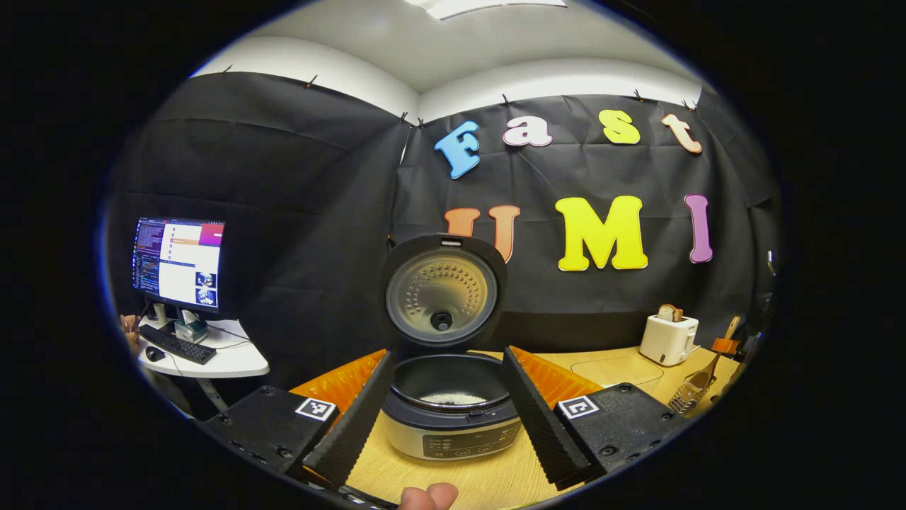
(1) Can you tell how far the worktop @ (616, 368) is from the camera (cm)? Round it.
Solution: 44 cm
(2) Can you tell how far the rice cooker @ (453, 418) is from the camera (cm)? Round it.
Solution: 17 cm
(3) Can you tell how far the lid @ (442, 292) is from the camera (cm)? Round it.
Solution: 36 cm
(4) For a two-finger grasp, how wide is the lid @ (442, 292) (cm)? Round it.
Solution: 21 cm
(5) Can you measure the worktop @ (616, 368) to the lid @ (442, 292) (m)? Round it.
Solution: 0.59 m
